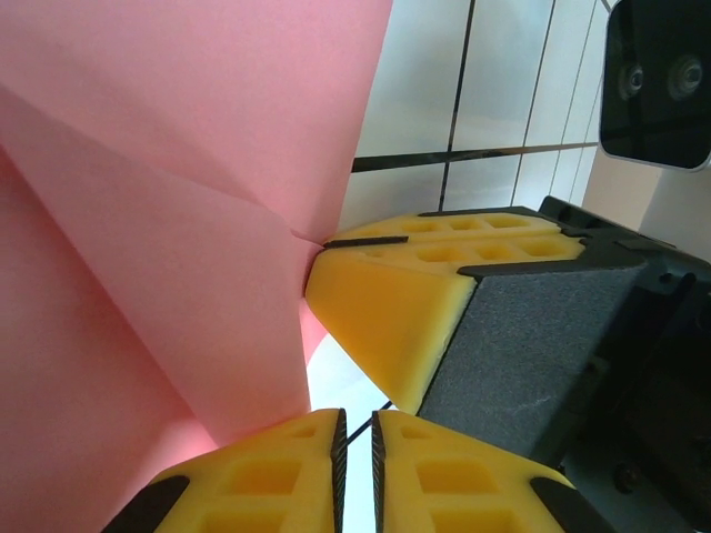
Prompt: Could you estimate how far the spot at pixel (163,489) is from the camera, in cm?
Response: Its depth is about 6.1 centimeters.

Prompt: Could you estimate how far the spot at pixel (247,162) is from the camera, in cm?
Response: Its depth is about 8.7 centimeters.

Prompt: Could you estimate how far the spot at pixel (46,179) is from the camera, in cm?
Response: Its depth is about 5.9 centimeters.

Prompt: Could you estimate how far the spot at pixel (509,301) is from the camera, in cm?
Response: Its depth is about 8.8 centimeters.

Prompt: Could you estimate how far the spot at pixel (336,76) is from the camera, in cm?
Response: Its depth is about 10.2 centimeters.

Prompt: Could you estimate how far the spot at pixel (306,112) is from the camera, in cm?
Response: Its depth is about 9.7 centimeters.

